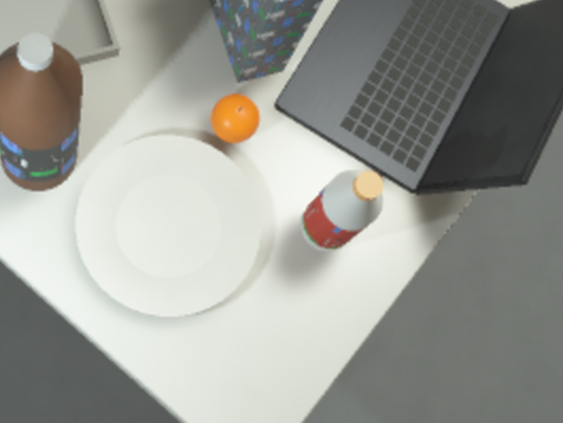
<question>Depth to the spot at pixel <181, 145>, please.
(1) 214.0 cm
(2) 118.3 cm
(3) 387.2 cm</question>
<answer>(2)</answer>
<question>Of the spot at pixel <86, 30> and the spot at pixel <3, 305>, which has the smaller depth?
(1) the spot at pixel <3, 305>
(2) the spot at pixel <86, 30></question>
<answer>(2)</answer>
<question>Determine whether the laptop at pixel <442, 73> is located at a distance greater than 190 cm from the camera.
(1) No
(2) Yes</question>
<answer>(1)</answer>
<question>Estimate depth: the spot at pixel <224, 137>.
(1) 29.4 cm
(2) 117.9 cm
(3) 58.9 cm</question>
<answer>(2)</answer>
